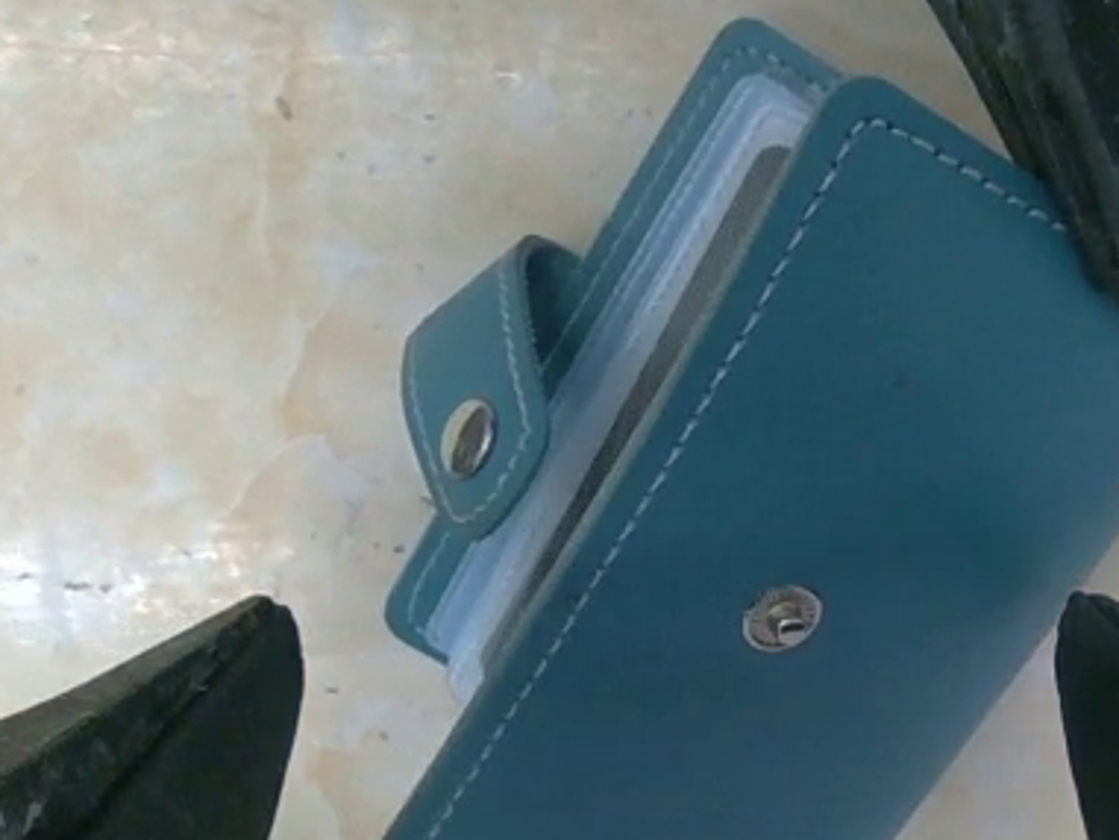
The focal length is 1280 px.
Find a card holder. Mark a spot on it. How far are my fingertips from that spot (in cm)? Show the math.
Where the fingertips would meet: pixel (677, 622), depth ≈ 14.9 cm
Card holder: pixel (800, 424), depth ≈ 12.4 cm
Ahead = object depth - fingertip depth = 12.4 - 14.9 = -2.5 cm
Right of the fingertips ≈ 1.3 cm
Down from the fingertips ≈ -2.3 cm
Total distance = √(ahead² + right² + down²) = √((-2.5)² + 1.3² + (-2.3)²) = 3.6 cm
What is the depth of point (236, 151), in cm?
17.7
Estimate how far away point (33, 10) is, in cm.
17.1
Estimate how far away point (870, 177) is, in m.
0.11
